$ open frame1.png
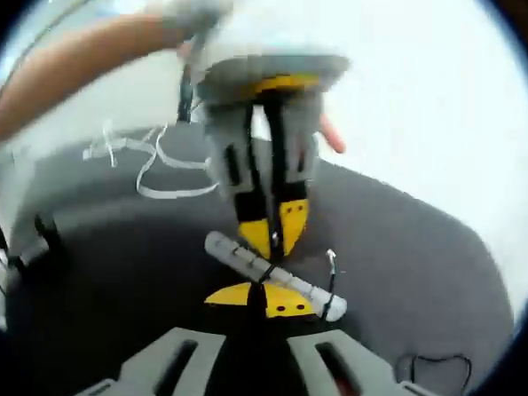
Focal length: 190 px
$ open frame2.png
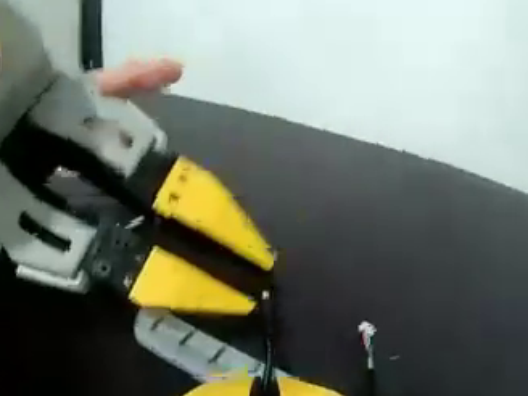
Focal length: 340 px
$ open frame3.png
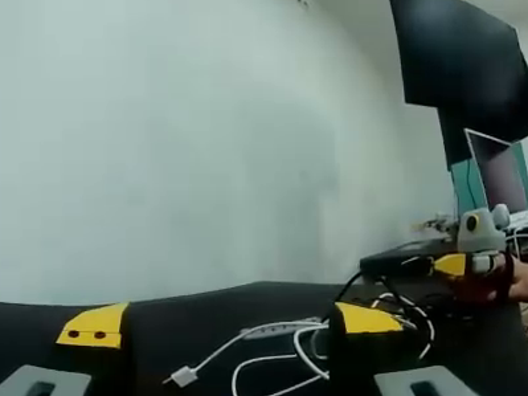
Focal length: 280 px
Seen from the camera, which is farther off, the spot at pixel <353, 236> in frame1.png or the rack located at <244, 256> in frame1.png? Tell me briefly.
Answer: The spot at pixel <353, 236> in frame1.png lies farther out.
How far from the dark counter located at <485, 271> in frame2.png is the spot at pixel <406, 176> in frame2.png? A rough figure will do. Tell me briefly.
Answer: Around 18 centimeters.
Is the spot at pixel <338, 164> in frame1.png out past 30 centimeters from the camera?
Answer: Yep
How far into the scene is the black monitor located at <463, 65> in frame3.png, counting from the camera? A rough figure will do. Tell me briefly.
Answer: Roughly 56 centimeters from the viewpoint.
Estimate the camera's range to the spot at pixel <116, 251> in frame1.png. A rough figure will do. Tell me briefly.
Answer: I'd estimate 13 centimeters.
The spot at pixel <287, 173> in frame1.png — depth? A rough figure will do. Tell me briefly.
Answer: Roughly 13 centimeters from the viewpoint.
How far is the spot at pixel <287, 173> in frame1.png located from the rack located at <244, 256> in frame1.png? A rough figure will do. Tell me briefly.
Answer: About 7 centimeters, straight-line.
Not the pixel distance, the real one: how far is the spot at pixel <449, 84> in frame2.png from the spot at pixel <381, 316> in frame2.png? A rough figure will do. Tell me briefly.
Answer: Roughly 37 centimeters.
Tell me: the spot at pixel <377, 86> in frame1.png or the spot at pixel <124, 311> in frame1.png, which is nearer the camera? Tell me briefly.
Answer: The spot at pixel <124, 311> in frame1.png sits closer.
